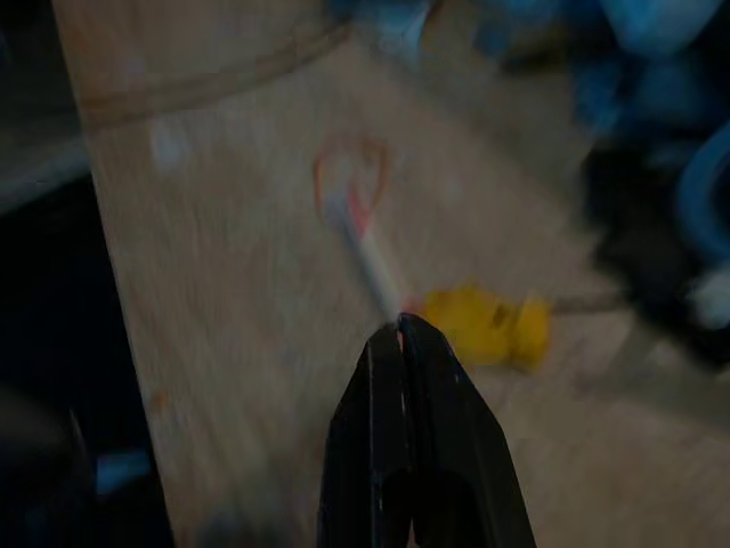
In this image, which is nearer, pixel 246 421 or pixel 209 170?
pixel 246 421

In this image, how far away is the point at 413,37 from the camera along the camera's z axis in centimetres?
28.0

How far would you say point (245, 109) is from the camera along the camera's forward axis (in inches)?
10.18

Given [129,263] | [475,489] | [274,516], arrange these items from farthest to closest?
[129,263], [274,516], [475,489]

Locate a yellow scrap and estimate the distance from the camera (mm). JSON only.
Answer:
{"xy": [485, 327], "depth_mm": 160}

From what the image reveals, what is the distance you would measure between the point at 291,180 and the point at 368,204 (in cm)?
4.2

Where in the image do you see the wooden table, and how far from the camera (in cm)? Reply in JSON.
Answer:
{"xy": [216, 296], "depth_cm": 18.6}

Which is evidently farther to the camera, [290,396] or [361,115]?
[361,115]

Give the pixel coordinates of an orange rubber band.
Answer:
(349, 171)

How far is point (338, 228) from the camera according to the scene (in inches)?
7.89

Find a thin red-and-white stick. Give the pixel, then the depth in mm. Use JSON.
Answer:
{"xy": [363, 247], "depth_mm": 192}

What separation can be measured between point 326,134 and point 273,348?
0.400 feet

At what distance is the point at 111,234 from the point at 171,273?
0.049 meters

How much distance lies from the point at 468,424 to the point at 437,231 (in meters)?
0.128

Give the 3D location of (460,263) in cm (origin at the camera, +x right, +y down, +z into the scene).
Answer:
(3.7, -0.1, 18.1)

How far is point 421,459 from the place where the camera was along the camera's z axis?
0.069 metres

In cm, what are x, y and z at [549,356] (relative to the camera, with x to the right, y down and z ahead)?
(6.3, 3.1, 15.9)

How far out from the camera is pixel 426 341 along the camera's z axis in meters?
0.090

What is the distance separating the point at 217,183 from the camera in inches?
8.90

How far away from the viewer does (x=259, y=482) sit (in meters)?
0.149

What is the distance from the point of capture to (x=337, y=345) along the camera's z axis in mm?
164
